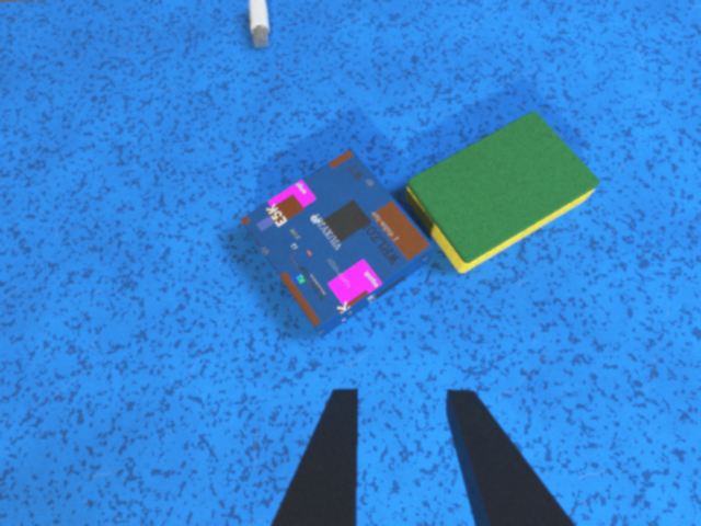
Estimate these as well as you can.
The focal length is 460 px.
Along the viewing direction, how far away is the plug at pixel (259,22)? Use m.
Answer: The camera is 0.384 m from the plug at pixel (259,22).
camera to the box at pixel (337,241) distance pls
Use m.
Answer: I'd estimate 0.293 m.
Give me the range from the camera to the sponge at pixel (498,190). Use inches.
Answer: The camera is 12.0 in from the sponge at pixel (498,190).
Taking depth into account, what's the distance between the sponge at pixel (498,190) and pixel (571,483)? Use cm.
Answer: That's roughly 18.3 cm.
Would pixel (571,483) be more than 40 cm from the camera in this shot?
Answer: No.
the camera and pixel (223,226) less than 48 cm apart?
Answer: Yes.
